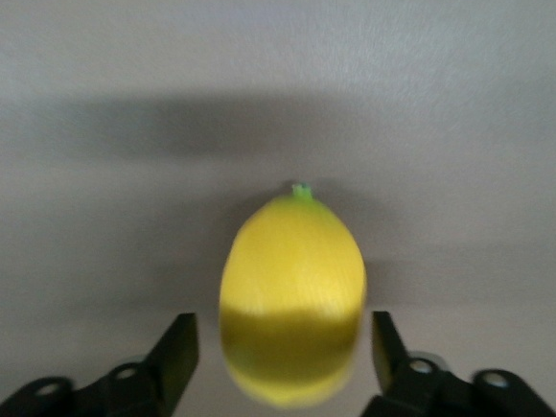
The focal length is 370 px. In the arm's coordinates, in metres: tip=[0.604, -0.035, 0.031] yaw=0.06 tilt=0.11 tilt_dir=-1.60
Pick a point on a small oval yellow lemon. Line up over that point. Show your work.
Small oval yellow lemon: pixel (292, 296)
Spot straight below the gripper: (284, 323)
Gap right in the image ≈ 0.004 m
Gap up in the image ≈ 0.023 m
Image right, in the arm's axes = (cos(yaw), sin(yaw)) = (cos(0.06), sin(0.06)) = (0.998, 0.060)
Image up, in the arm's axes = (-sin(yaw), cos(yaw)) = (-0.060, 0.998)
Move = gap right × image right + gap up × image up = 0.004 × (0.998, 0.060) + 0.023 × (-0.060, 0.998) = (0.003, 0.023) m
New position = tip + move = (0.604, -0.035) + (0.003, 0.023) = (0.607, -0.012) m
Length of the move = √(0.003² + 0.023²) = 0.023 m
Lined up before moving (within 0.02 m)? 0.023 ≥ 0.02, so no
